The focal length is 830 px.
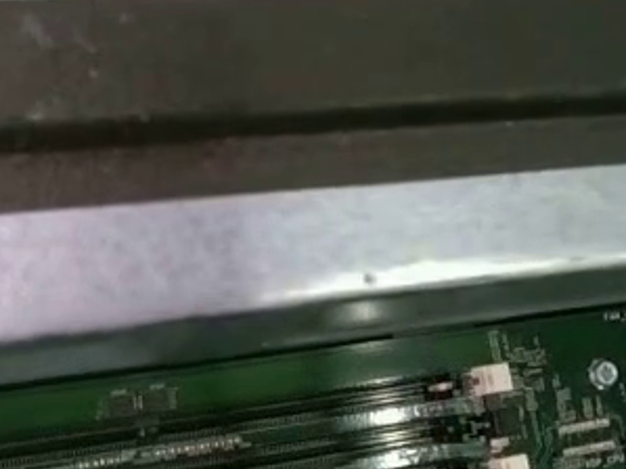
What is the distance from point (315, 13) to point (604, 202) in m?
0.021

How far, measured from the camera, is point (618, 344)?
0.223 m

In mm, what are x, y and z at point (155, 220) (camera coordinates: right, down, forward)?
(-8, -1, 44)

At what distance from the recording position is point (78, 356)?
176 mm

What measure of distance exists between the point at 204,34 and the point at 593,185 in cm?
2.5

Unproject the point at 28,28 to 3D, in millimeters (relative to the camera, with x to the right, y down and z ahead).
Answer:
(-15, -11, 44)

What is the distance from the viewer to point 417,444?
7.78 inches

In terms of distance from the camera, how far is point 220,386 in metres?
0.190

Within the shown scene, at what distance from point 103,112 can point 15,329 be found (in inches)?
0.48

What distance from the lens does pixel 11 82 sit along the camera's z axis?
0.043 m

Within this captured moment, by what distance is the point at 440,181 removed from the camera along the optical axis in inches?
1.95

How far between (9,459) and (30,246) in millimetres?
149

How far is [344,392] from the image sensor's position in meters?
0.196

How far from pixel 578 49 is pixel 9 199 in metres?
0.035

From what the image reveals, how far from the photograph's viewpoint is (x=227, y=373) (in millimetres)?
191

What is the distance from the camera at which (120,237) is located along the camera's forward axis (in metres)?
0.044

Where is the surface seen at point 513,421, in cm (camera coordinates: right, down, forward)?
(4.5, 4.2, 19.0)
